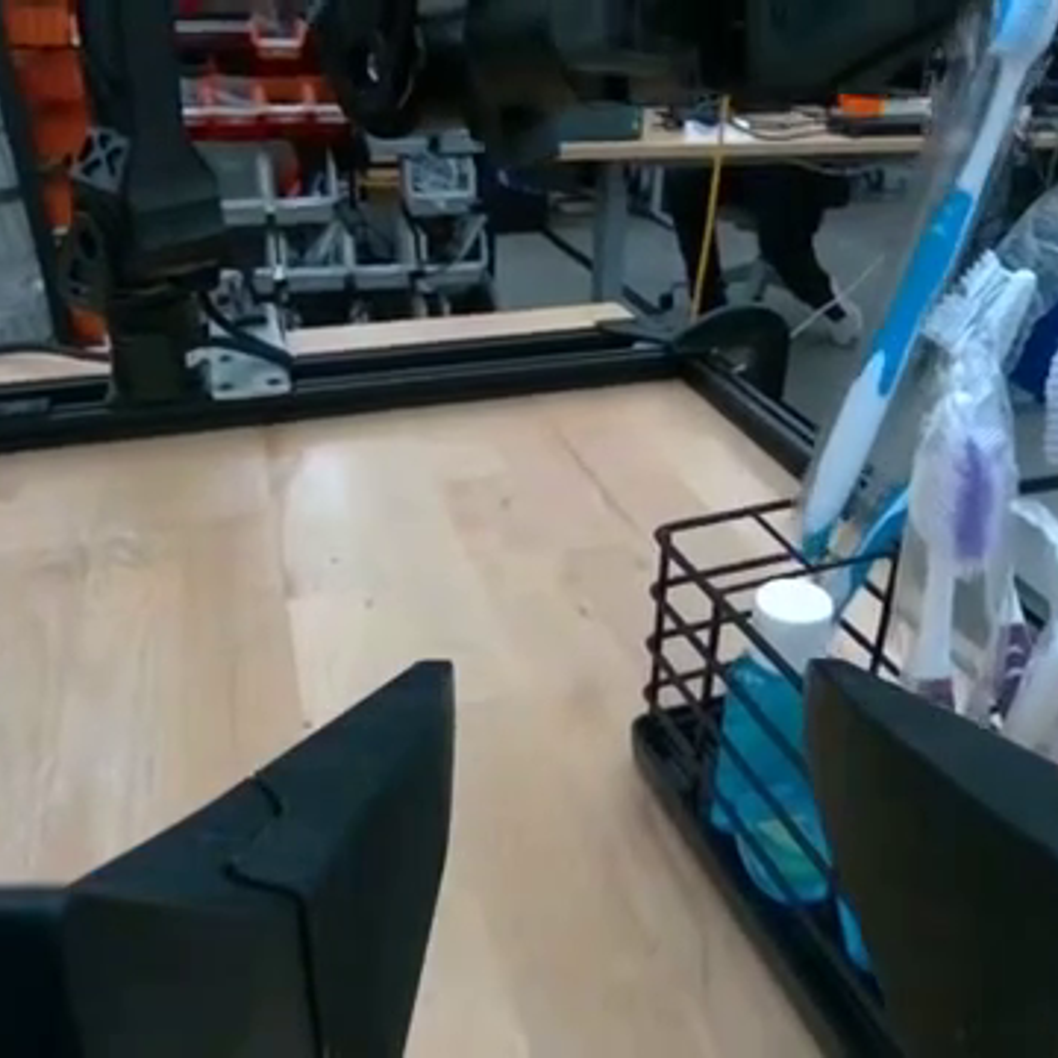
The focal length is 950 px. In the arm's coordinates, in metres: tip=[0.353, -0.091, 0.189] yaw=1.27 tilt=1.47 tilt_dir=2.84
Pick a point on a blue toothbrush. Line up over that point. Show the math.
Blue toothbrush: pixel (930, 265)
Going straight down, the gripper lands: below the image
Gap right in the image ≈ 0.085 m
Gap up in the image ≈ 0.148 m
Image right, in the arm's axes = (cos(yaw), sin(yaw)) = (cos(1.27), sin(1.27)) = (0.296, 0.955)
Image up, in the arm's axes = (-sin(yaw), cos(yaw)) = (-0.955, 0.296)
Move = gap right × image right + gap up × image up = 0.085 × (0.296, 0.955) + 0.148 × (-0.955, 0.296) = (-0.116, 0.125) m
New position = tip + move = (0.353, -0.091) + (-0.116, 0.125) = (0.237, 0.034) m
Length of the move = √((-0.116)² + 0.125²) = 0.171 m
Lined up to begin with (within 0.02 m)? 0.171 ≥ 0.02, so no
